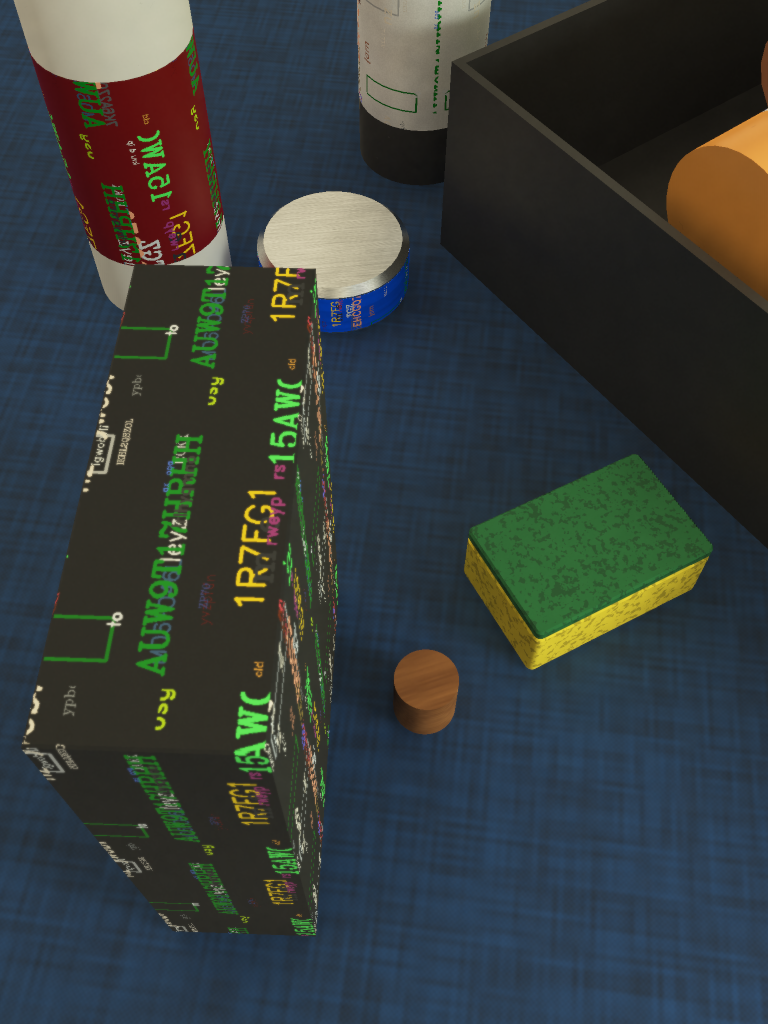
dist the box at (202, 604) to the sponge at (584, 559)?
~24.1 cm
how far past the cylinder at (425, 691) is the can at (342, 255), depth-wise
Approximately 13.1 cm.
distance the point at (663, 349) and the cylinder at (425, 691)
Roughly 20.1 cm in a straight line.
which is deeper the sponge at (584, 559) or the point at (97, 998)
The sponge at (584, 559) is deeper.
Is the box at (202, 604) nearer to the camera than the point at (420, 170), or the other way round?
It's the box at (202, 604).
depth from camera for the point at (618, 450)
I'd say 53.4 cm.
